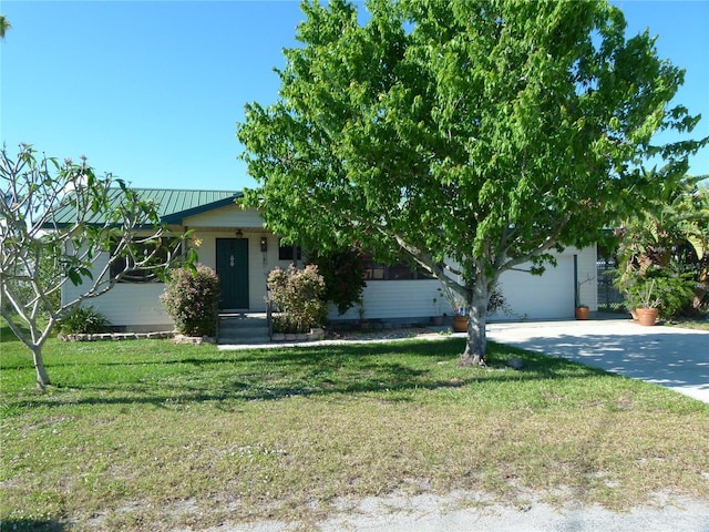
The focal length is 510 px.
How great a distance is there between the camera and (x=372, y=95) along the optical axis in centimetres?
761

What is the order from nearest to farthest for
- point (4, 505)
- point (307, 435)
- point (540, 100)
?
point (4, 505)
point (307, 435)
point (540, 100)

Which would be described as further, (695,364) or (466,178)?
(695,364)

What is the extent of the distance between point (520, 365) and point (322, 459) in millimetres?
4930

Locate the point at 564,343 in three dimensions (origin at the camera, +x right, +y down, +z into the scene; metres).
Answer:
(4.56, 1.67, 11.08)

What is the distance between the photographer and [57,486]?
3.84m

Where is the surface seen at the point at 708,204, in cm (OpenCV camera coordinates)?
(990, -172, 1427)

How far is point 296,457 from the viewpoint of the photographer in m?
4.39

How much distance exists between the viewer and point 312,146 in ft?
26.6

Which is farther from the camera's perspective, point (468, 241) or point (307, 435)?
point (468, 241)

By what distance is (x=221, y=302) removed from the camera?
13156 millimetres

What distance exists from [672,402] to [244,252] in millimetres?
10152

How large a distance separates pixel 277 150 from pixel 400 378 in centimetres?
399

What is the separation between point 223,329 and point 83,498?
8285mm

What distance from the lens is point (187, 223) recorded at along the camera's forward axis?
1220 cm

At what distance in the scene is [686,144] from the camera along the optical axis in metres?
7.12

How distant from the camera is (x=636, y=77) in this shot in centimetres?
708

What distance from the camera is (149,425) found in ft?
17.4

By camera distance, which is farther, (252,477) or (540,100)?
(540,100)

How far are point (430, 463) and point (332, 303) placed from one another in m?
8.68

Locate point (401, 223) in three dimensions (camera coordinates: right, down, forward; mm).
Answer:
(697, -631, 7551)

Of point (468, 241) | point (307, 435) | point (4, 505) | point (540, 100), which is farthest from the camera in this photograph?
point (468, 241)

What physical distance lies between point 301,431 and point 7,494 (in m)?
2.42
